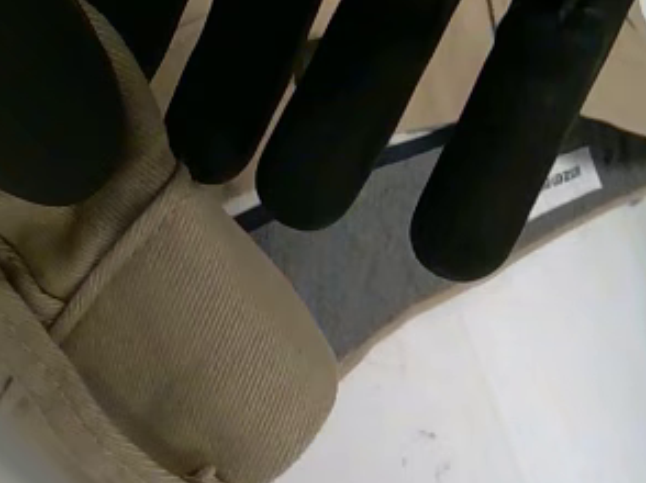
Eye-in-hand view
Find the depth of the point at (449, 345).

26.1cm

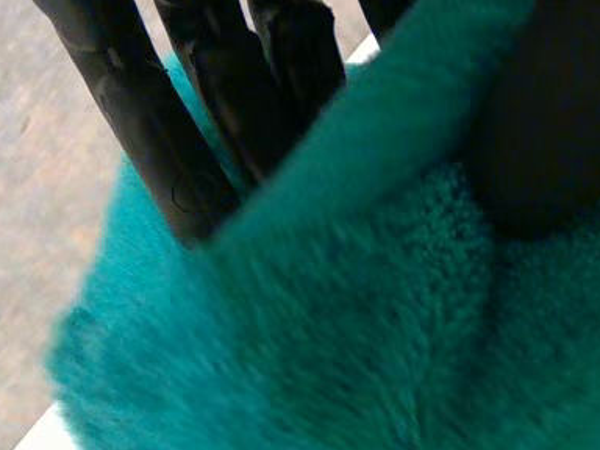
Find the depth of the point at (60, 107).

49.5cm

